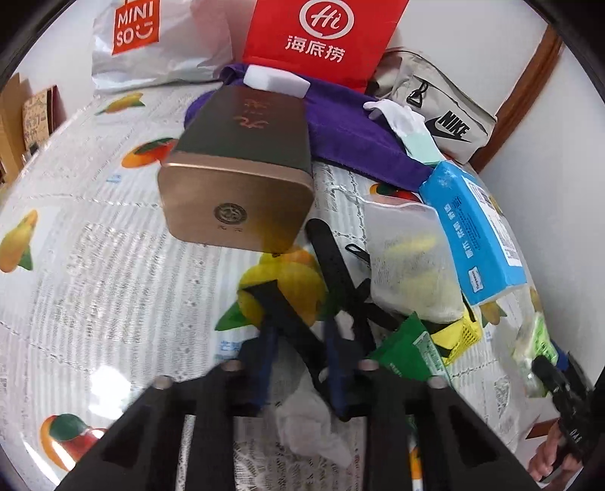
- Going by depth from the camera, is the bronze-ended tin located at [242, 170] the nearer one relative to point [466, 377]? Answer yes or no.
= yes
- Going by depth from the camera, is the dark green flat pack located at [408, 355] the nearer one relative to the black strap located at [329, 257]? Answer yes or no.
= yes
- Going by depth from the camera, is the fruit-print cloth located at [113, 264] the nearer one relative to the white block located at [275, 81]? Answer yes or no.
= yes
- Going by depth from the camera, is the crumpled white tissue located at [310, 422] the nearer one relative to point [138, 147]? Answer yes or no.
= yes
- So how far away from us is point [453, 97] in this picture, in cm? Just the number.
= 30.6
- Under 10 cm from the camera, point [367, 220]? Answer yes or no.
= no
